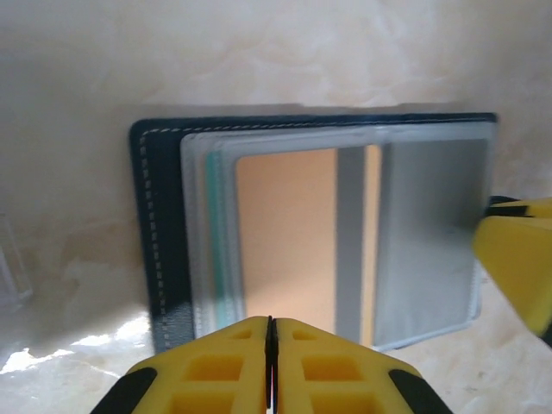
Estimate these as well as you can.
(1) Compare the tan-orange credit card located at 285,233 with the spot at 298,332: which one is closer to the camera?
Solution: The spot at 298,332.
(2) Identify the one closer to the camera: the spot at 390,350 or the spot at 550,196.
Solution: The spot at 390,350.
(3) Please tell me the depth of the spot at 217,324 as seen from the camera. Answer in centimeters.
Solution: ~10.8 cm.
(4) How far from the camera would you say the spot at 467,195 is? Answer in centimeters.
Solution: ~14.6 cm.
